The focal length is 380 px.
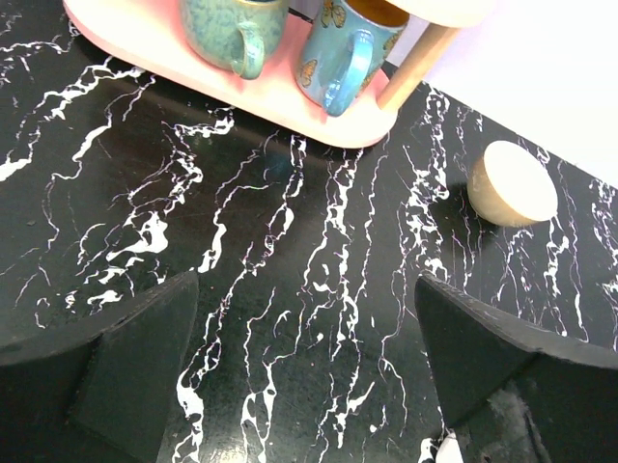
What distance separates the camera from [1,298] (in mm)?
268

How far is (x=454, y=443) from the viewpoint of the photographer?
0.11 m

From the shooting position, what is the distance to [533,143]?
0.63 m

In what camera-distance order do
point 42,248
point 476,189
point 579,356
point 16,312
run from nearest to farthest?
1. point 579,356
2. point 16,312
3. point 42,248
4. point 476,189

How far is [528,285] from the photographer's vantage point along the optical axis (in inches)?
18.77

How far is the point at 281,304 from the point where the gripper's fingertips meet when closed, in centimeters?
20.2

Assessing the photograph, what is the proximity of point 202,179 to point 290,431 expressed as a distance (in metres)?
0.24

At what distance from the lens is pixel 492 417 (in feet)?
0.29

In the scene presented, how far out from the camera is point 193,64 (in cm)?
38.7

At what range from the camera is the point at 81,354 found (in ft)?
0.24

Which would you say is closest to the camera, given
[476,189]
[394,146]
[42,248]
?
[42,248]

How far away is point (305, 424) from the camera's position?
307 mm

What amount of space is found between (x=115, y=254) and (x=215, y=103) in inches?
7.93

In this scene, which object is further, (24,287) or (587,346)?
(24,287)

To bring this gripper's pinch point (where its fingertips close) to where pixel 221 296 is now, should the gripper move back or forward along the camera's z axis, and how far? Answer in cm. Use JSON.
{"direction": "forward", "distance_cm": 17.8}

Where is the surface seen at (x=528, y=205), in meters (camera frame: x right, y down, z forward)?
(0.265, -0.035, 0.453)

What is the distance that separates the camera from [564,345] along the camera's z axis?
7.9cm

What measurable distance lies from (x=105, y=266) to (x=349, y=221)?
0.786ft

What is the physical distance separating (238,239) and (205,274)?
0.154 feet

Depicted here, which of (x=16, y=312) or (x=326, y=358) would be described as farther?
(x=326, y=358)

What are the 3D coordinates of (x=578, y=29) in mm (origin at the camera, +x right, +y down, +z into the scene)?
(346, -265, 480)

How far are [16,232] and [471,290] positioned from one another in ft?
1.46

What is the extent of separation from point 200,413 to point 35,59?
1.185ft

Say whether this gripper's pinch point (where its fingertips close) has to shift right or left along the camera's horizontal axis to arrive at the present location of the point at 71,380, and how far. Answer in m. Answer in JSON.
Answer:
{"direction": "left", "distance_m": 0.044}

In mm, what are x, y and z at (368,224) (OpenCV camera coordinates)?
(65, -12, 422)

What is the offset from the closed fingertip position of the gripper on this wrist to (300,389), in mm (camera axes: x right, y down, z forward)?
(-6, 111, 169)

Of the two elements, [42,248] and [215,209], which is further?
[215,209]
